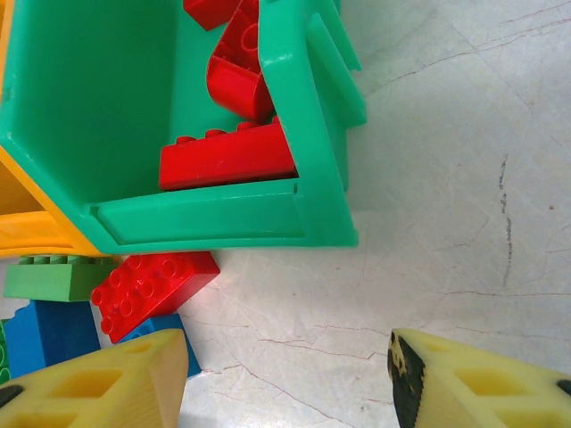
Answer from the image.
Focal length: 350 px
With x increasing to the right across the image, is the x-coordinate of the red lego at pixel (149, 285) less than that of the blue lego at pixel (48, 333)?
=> No
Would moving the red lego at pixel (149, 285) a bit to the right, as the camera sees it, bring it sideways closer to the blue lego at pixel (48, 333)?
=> No
